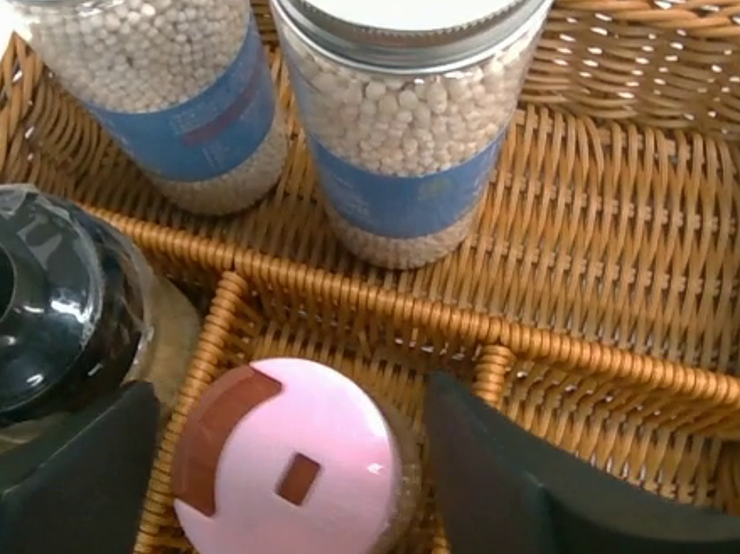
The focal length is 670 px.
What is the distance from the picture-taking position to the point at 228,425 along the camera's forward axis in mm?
135

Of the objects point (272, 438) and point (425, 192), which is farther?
point (425, 192)

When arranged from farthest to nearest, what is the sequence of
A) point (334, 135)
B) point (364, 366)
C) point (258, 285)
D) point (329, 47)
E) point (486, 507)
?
point (364, 366) > point (258, 285) > point (334, 135) > point (329, 47) > point (486, 507)

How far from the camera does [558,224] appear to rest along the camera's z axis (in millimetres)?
260

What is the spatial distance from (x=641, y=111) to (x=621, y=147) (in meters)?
0.015

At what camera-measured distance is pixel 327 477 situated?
131mm

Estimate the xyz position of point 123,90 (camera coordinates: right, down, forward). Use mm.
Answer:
(-64, -48, 168)

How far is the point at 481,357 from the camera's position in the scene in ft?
0.653

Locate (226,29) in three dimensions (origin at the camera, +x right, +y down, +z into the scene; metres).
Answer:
(-0.037, -0.065, 0.173)

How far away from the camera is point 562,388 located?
0.743 feet

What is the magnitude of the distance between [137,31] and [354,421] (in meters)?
0.100

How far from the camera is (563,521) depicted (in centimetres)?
7.2

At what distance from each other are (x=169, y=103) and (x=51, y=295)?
0.216ft

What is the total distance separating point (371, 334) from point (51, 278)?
0.369 feet

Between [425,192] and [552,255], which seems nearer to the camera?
[425,192]

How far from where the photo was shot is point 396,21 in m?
0.114

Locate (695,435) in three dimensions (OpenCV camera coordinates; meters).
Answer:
(0.112, 0.055, 0.235)

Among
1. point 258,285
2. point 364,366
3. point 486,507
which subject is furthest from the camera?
point 364,366

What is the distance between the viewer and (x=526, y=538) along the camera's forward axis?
0.082 metres

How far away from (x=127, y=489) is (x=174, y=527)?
0.090 meters

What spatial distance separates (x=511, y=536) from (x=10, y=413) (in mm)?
110

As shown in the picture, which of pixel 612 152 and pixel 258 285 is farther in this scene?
pixel 612 152

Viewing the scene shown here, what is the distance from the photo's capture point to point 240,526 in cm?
12.9
